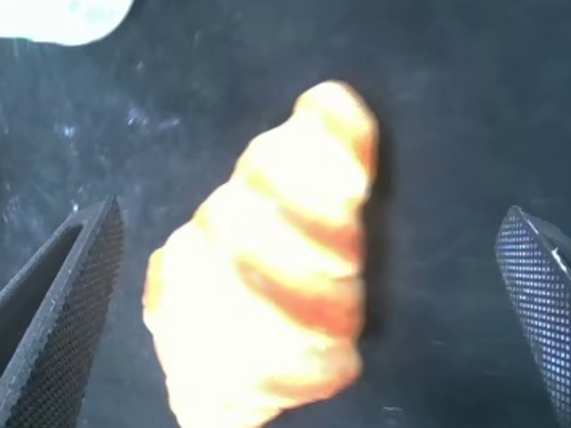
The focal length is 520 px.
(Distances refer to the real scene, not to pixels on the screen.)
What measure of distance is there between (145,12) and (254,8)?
0.135 ft

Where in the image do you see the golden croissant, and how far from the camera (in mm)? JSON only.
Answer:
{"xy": [267, 266], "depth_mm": 168}

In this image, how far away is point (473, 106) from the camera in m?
0.180

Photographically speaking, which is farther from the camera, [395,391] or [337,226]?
[395,391]

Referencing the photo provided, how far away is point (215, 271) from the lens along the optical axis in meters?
0.172

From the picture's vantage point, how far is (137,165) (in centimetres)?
21.0

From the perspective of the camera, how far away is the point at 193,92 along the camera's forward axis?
0.649ft

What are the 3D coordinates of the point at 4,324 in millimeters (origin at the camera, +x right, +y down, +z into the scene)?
(-51, 20, 92)

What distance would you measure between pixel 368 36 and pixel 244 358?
0.382 feet

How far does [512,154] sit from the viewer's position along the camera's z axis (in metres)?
0.181

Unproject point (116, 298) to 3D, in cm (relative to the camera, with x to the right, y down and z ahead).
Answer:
(-7.5, 3.8, 22.7)

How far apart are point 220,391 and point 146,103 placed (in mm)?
112

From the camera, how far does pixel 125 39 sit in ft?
0.648

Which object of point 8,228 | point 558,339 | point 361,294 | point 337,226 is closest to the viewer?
point 558,339

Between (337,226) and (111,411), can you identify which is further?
(111,411)

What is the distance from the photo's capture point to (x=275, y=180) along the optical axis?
17.0 cm

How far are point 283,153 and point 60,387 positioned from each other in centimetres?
10.3

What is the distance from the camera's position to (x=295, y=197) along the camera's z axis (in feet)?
0.553
